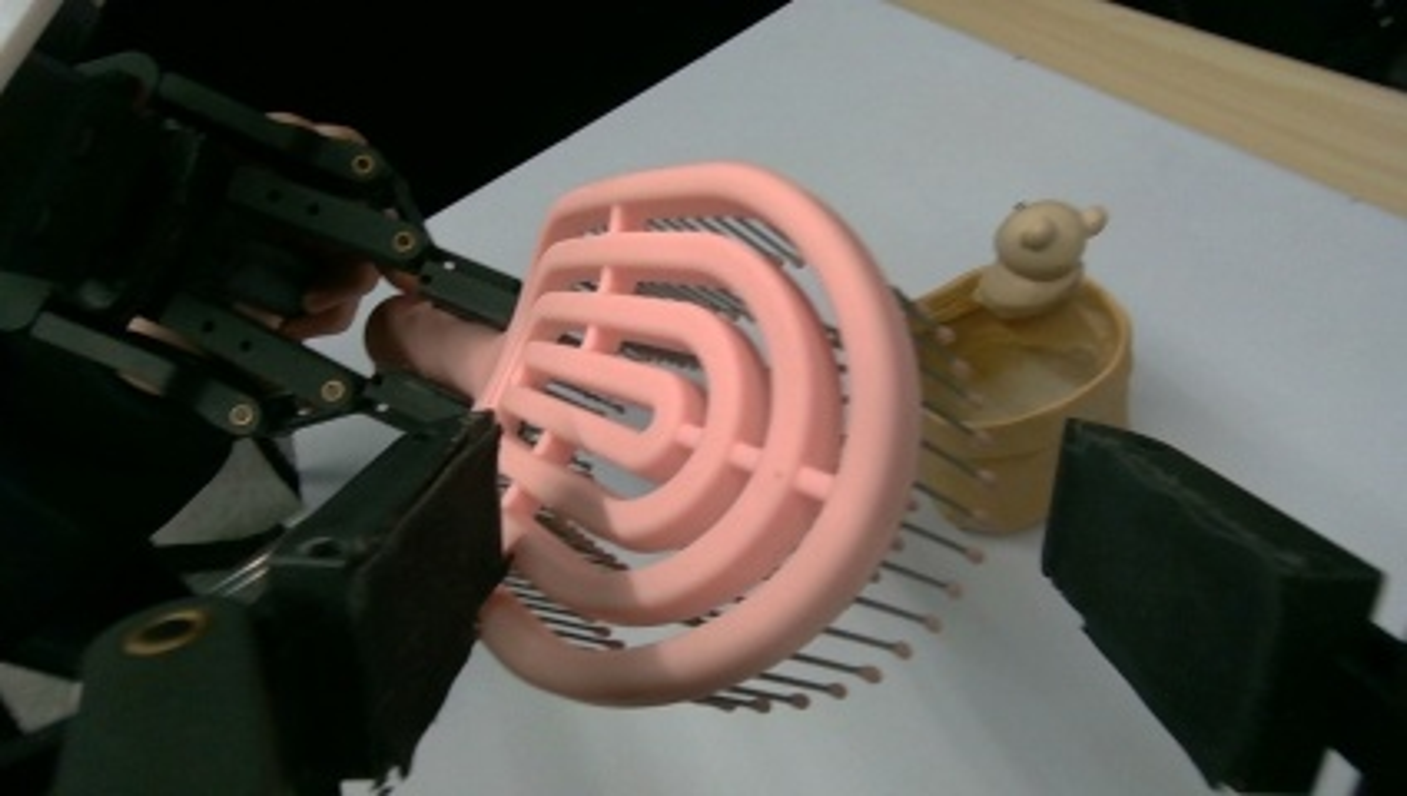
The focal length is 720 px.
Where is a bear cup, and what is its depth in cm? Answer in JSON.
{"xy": [1027, 389], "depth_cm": 27.7}
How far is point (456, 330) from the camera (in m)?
0.19
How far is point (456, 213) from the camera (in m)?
0.54
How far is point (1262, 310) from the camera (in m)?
0.29
